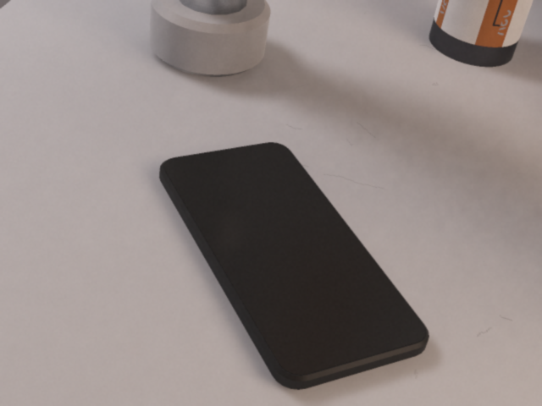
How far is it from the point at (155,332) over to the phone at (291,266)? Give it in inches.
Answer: 2.7
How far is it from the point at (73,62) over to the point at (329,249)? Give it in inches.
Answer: 8.2
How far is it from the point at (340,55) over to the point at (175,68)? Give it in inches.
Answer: 4.4
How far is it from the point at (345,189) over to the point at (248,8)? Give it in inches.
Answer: 5.4
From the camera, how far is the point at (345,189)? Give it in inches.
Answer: 17.8
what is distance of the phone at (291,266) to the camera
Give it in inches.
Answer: 15.3
